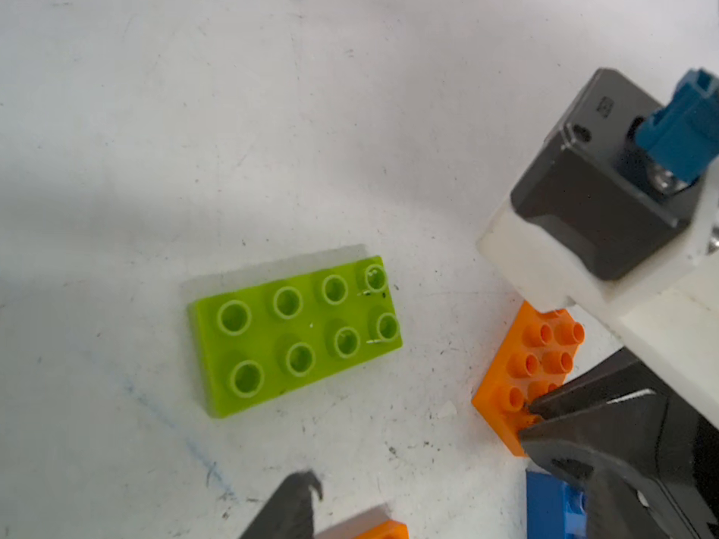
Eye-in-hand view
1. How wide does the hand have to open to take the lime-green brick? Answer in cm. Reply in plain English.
My estimate is 3.1 cm.
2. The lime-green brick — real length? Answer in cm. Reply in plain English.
around 6.3 cm
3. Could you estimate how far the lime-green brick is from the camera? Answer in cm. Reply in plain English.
Close to 15.8 cm.
